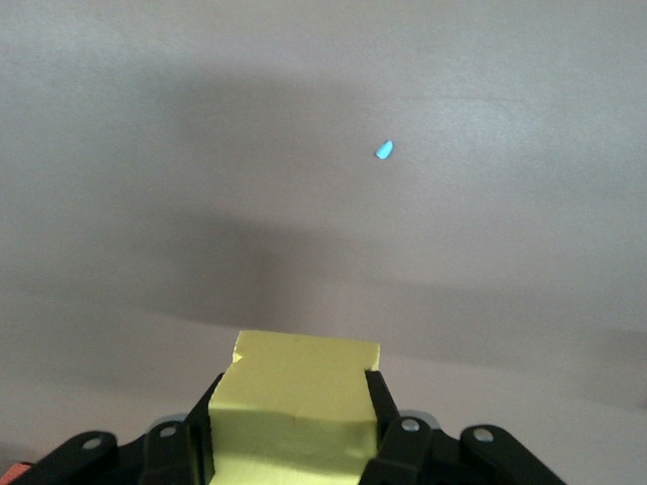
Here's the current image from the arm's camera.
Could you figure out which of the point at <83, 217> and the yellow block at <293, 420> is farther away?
point at <83, 217>
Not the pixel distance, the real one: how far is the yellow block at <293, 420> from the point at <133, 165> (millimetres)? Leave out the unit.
215
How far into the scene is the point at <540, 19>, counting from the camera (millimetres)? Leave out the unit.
224
